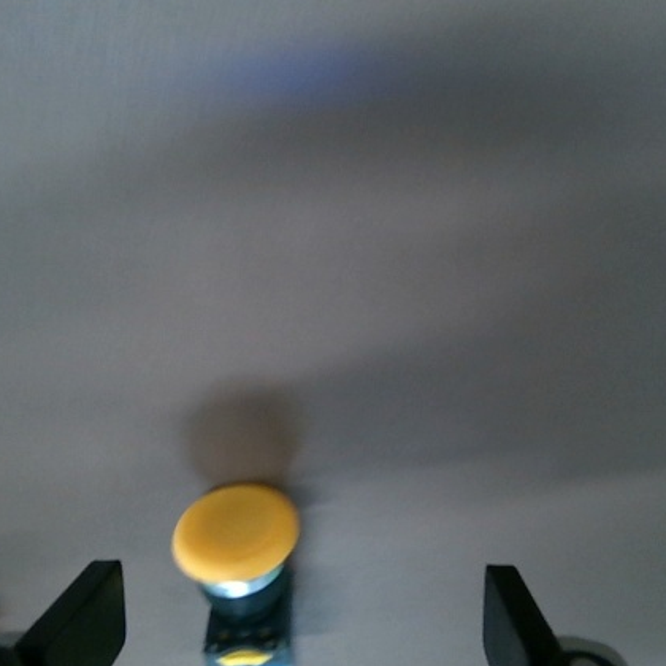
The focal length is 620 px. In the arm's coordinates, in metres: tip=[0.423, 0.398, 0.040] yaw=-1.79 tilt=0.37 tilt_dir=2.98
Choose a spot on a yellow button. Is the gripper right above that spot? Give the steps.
Yellow button: at (237, 533)
Spot straight below the gripper: (313, 477)
Gap right in the image ≈ -0.023 m
Gap up in the image ≈ -0.004 m
Image right, in the arm's axes = (cos(yaw), sin(yaw)) = (cos(-1.79), sin(-1.79)) = (-0.217, -0.976)
Image up, in the arm's axes = (-sin(yaw), cos(yaw)) = (0.976, -0.217)
Move = gap right · image right + gap up · image up = -0.023 · (-0.217, -0.976) + (-0.004) · (0.976, -0.217) = (0.001, 0.023) m
Goal = tip + move = (0.423, 0.398) + (0.001, 0.023) = (0.424, 0.421) m
Distance to move = √(0.001² + 0.023²) = 0.023 m
Lined up (within 0.02 m)? 0.023 ≥ 0.02, so no
